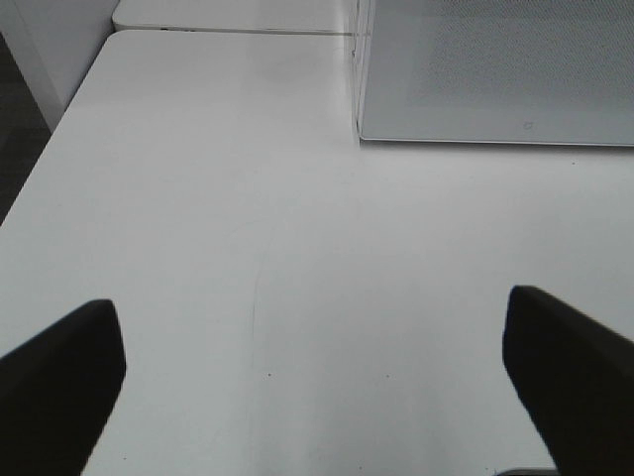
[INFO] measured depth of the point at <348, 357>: 382 millimeters
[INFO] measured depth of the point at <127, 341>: 389 millimeters
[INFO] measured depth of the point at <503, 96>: 491 millimeters
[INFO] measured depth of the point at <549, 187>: 502 millimeters
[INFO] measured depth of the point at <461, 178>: 511 millimeters
